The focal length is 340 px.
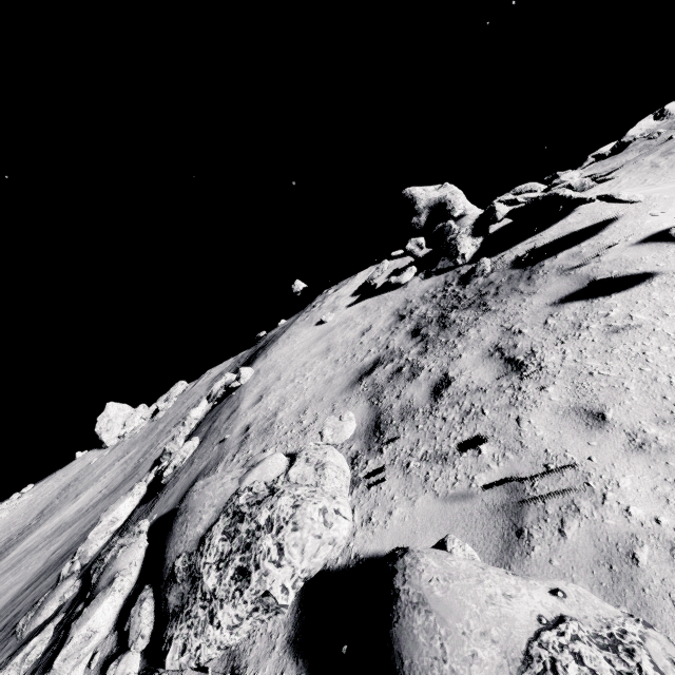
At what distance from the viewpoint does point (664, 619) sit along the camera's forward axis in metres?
1.87

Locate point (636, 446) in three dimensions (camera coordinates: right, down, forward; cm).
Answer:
(246, 90, 278)

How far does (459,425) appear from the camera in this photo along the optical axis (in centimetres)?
414

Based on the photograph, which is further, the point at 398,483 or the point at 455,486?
the point at 398,483

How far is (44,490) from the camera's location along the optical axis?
2634 cm

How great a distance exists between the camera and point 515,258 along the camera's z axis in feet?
25.8

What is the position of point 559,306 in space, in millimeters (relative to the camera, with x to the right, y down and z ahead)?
(3418, -479, 5195)

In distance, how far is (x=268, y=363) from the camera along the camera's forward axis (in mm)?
11398

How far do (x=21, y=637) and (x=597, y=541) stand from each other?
34.8 feet

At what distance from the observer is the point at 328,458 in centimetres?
380

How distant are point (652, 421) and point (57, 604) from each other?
10.3 meters

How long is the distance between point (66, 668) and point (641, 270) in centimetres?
891

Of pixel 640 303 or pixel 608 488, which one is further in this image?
pixel 640 303

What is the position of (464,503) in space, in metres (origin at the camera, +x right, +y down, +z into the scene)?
(1.21, 1.58, 3.21)

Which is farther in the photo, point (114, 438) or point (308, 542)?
point (114, 438)

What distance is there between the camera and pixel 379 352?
7363 millimetres

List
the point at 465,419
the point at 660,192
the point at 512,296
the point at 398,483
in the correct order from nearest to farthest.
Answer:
1. the point at 398,483
2. the point at 465,419
3. the point at 512,296
4. the point at 660,192

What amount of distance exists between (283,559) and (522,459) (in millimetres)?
2391

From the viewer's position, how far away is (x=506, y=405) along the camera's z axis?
397cm

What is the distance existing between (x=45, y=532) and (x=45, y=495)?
40.1 feet

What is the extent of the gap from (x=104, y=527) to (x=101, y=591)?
433cm

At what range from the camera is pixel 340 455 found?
4.04 meters

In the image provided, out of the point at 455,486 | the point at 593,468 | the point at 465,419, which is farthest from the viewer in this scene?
the point at 465,419
